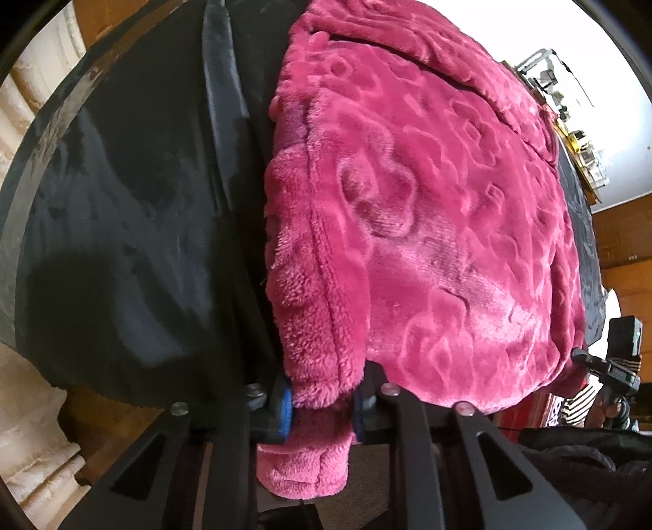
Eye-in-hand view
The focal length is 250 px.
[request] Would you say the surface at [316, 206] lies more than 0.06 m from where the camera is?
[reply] Yes.
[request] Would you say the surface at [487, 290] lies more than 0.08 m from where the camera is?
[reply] Yes.
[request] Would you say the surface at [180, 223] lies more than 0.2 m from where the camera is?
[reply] No.
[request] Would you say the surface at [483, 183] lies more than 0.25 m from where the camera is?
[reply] No.
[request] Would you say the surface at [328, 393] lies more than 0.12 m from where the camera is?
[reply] No.
